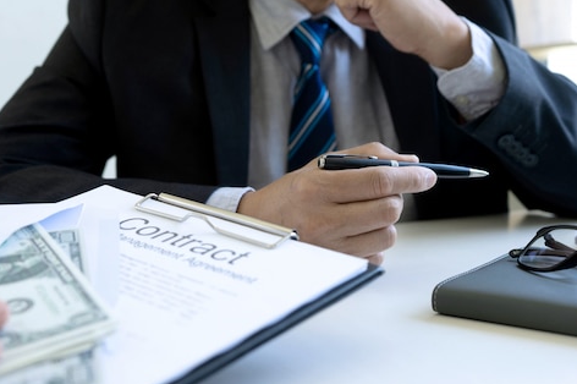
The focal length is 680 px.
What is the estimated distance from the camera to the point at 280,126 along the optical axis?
1.14 meters

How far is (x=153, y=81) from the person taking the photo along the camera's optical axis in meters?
1.07

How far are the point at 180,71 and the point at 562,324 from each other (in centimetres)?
75

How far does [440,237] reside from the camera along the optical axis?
88cm

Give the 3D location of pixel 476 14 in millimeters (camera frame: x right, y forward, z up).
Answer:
(302, 1089, 286)

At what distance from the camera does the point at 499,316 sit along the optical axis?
51 centimetres

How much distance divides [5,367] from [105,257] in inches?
5.8

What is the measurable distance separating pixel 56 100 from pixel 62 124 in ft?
0.15

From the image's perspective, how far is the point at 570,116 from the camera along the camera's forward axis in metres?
0.94

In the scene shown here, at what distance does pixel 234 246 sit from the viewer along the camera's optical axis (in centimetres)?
47

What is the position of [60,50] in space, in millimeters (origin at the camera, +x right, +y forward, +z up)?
(-380, 1151, 235)

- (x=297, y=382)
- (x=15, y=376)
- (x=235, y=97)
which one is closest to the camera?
(x=15, y=376)

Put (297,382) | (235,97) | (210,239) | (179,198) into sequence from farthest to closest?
1. (235,97)
2. (179,198)
3. (210,239)
4. (297,382)

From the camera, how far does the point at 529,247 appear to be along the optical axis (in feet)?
1.97

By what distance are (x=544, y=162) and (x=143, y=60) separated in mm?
620

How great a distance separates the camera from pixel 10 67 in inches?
71.6

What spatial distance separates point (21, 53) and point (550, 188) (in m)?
1.45

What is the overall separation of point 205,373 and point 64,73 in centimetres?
88

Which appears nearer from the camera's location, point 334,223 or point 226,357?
point 226,357

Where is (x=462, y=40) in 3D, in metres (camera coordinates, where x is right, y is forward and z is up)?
(0.24, 0.93, 0.21)

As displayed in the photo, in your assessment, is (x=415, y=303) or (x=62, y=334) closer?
(x=62, y=334)

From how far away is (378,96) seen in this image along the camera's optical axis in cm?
119

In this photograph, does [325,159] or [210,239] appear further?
[325,159]
